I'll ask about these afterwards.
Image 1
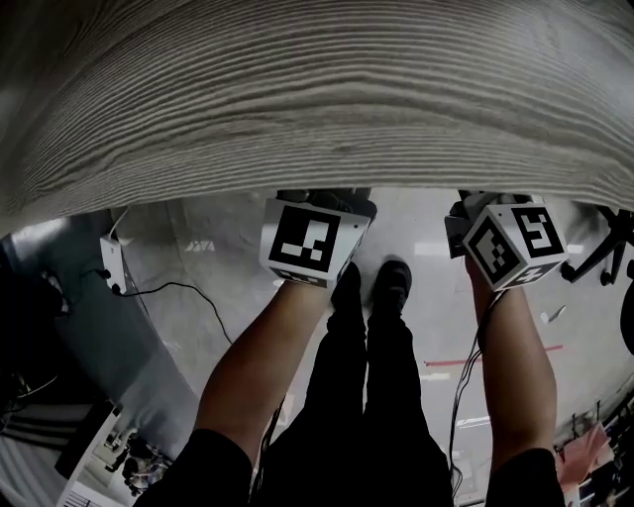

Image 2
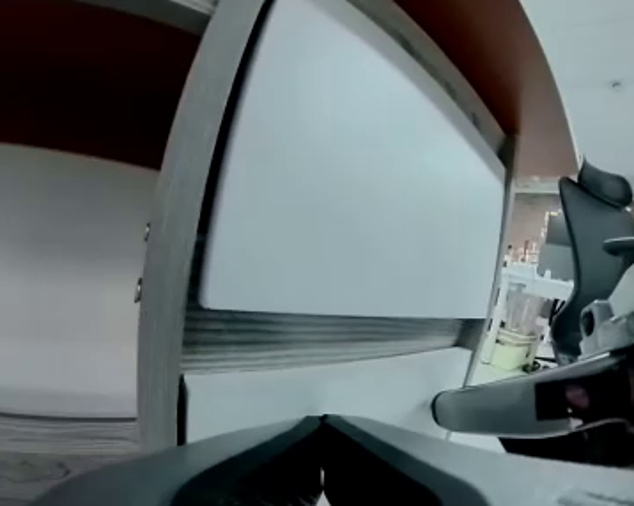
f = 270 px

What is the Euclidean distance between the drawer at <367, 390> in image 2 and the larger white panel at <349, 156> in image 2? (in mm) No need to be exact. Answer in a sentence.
It's about 109 mm.
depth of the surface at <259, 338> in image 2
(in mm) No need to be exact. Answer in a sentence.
The depth is 88 mm.
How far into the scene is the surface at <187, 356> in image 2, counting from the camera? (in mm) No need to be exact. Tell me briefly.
Roughly 73 mm from the viewpoint.
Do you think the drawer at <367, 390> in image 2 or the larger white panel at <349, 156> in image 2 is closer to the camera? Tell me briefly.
Closer: the larger white panel
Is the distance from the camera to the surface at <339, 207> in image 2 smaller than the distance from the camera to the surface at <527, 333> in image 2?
yes
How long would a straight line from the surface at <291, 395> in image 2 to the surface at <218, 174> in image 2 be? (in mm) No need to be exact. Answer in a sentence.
It comes to 90 mm.
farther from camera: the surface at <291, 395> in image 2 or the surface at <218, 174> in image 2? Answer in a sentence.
The surface at <291, 395> in image 2 is deeper.
